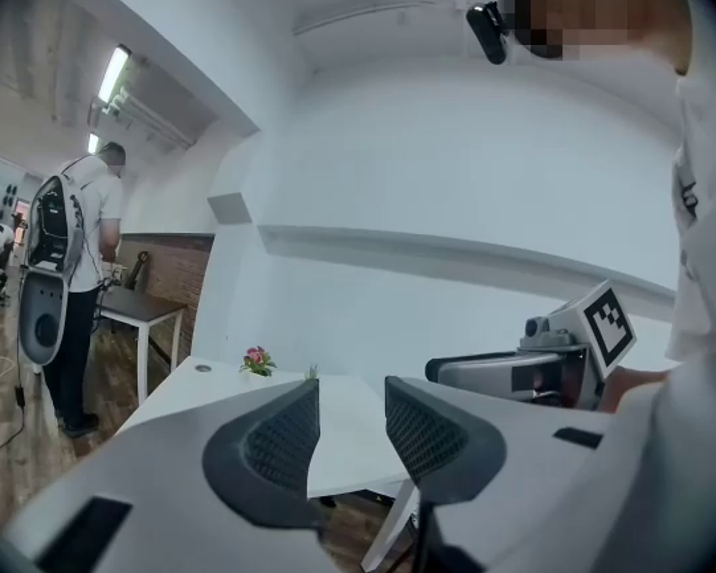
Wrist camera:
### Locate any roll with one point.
not in view

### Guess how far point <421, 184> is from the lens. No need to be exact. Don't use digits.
eighty-eight centimetres

